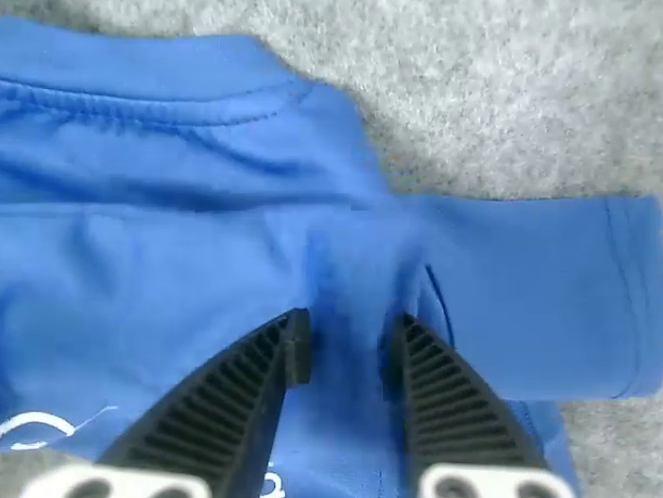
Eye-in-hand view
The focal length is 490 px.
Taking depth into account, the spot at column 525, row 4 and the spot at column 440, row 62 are 3.1 cm apart.
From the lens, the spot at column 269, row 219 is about 15.0 cm away.
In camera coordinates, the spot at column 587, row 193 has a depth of 16.9 cm.
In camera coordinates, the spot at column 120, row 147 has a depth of 15.2 cm.
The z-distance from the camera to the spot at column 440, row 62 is 15.6 cm.
